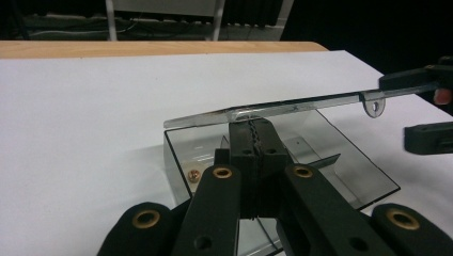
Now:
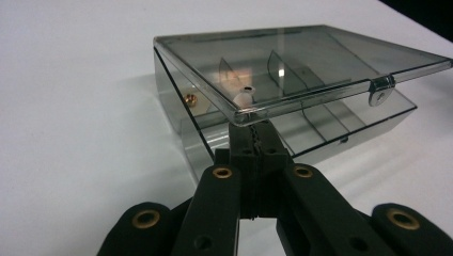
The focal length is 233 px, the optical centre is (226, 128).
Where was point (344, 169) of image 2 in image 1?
hidden
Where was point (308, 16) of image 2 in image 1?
[302, 81]
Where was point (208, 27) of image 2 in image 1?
[212, 95]
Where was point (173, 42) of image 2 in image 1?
[181, 127]
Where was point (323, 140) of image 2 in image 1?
hidden
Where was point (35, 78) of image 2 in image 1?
[55, 151]
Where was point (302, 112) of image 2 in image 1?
hidden
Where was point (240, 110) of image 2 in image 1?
moved
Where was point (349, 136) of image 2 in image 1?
hidden
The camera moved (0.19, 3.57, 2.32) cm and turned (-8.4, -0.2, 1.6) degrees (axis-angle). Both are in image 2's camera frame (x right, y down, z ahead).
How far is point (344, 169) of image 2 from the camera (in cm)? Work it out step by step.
Match in image 1: hidden, so can't triangulate
Estimated depth ≈ 19.1 cm
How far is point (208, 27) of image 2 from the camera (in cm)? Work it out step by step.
Match in image 1: (212, 95)
Lens distortion: small
Corrected for the turn = (212, 95) rotated by (8.4, 0.2, -1.6) degrees = (211, 60)
Parallax in y = 60 - 27 = 33 px
Pixels from centre = 60 - 128 = -68 px
Depth = (focal length · move down - pixels from centre · move ahead) / parallax = (233 · 3.57 - (-68) · 2.32) / 33 = (831.81 - (-157.76)) / 33 = 989.57 / 33 = 30.0 cm
